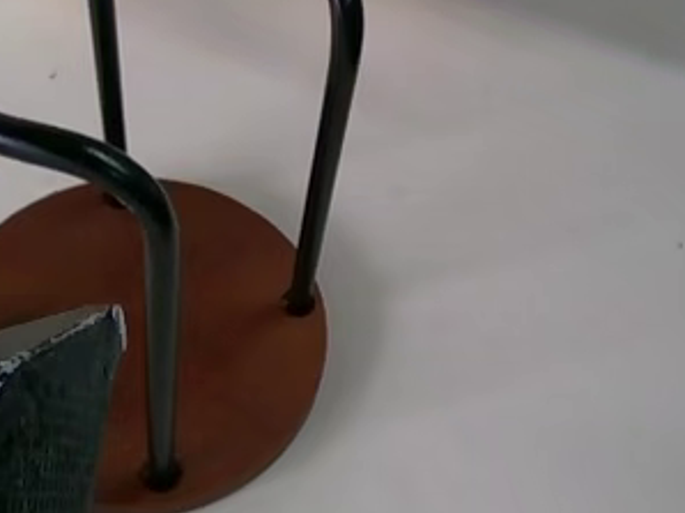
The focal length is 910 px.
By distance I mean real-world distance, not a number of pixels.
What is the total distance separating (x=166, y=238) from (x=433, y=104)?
191 mm

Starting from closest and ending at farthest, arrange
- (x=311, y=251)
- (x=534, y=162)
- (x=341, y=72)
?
(x=341, y=72) → (x=311, y=251) → (x=534, y=162)

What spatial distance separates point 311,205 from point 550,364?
95 mm

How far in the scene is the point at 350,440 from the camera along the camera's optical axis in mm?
238

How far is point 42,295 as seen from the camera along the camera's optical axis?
9.32 inches

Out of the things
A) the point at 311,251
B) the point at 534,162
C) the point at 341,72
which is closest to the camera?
the point at 341,72

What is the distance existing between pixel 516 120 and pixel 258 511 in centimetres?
17.0

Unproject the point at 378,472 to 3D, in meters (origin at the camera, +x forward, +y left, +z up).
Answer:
(0.234, -0.009, -0.056)

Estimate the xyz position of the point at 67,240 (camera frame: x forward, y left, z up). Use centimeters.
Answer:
(24.9, 7.5, 0.4)

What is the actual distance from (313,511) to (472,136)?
0.146 meters

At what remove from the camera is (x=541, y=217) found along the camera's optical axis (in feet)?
0.971

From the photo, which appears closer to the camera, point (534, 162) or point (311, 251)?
point (311, 251)

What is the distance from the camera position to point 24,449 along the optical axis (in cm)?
7.4

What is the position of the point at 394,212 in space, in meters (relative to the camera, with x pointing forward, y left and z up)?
(0.286, -0.016, 0.014)

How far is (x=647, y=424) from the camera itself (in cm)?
25.7

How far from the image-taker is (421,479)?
235 millimetres

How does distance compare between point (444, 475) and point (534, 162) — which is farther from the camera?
point (534, 162)

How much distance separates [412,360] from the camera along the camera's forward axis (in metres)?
0.256

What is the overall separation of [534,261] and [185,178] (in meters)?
0.111

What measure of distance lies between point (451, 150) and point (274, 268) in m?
0.085

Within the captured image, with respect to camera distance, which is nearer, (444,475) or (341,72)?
(341,72)

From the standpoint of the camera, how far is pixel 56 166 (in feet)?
0.433

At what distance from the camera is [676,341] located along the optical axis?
0.907 feet
